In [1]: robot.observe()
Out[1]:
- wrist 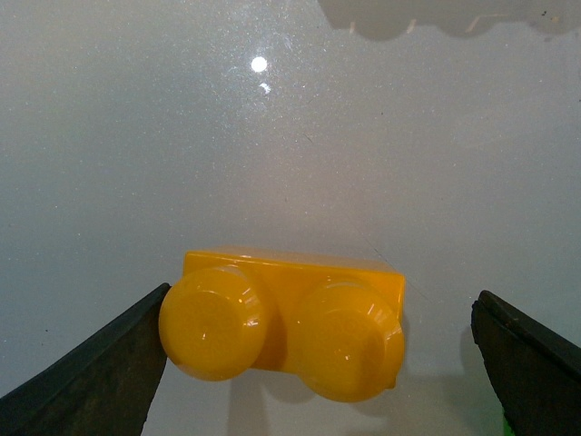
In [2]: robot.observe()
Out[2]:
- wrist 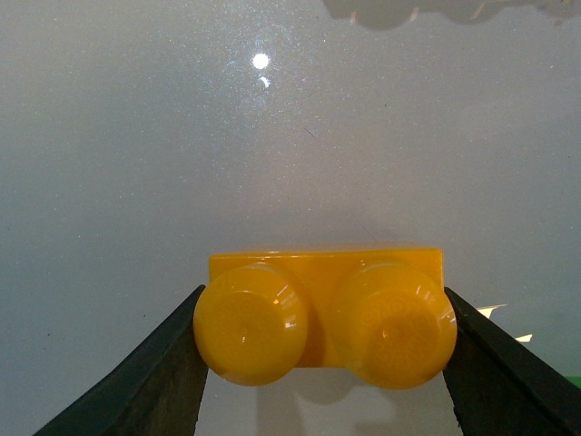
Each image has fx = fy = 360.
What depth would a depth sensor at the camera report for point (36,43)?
approximately 6.2 inches
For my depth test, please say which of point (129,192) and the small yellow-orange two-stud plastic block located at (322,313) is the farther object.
point (129,192)
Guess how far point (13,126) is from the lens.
approximately 6.2 inches
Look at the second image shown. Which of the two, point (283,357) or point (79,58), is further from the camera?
point (79,58)
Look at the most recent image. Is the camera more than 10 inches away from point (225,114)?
no
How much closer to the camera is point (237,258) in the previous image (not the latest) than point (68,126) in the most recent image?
2.2 inches
